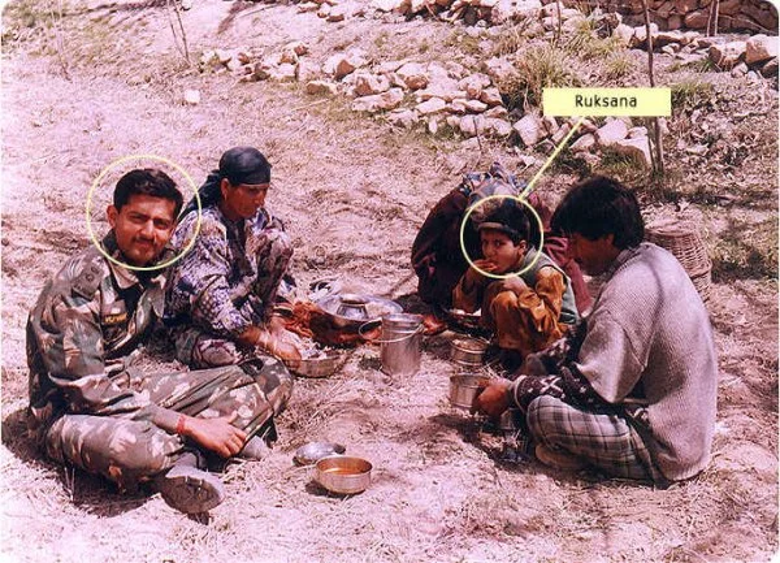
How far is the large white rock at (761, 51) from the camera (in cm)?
761.3
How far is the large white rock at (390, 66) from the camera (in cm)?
896.1
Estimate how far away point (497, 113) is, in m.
7.891
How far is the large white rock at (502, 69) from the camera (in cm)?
834.4
